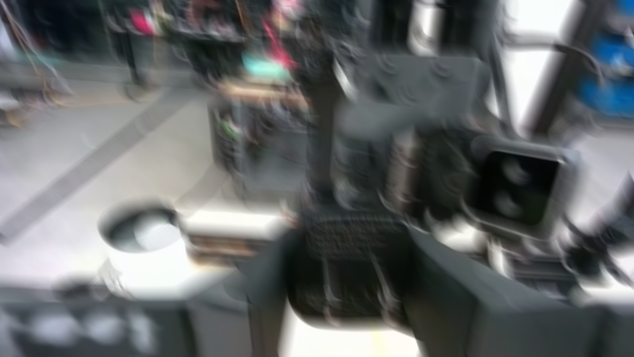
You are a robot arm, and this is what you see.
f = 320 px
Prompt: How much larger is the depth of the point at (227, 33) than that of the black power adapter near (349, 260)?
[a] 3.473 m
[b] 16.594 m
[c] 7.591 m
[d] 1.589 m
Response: [a] 3.473 m

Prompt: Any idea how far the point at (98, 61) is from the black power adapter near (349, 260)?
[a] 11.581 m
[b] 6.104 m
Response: [b] 6.104 m

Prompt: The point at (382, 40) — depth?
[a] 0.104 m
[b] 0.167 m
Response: [b] 0.167 m

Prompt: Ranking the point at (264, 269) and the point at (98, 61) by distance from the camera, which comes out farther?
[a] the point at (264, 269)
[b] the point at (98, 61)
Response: [b] the point at (98, 61)

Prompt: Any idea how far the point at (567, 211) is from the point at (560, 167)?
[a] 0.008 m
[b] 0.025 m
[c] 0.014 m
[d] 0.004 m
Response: [b] 0.025 m

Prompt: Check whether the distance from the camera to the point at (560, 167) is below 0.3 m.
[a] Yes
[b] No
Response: [a] Yes

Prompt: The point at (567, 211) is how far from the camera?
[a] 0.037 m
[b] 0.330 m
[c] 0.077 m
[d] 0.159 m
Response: [d] 0.159 m

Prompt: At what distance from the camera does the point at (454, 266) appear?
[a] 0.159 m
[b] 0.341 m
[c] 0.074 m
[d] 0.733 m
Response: [c] 0.074 m

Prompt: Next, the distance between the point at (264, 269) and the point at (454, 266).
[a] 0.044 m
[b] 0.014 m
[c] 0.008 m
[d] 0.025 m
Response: [a] 0.044 m

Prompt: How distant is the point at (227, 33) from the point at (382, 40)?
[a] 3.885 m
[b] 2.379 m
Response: [a] 3.885 m

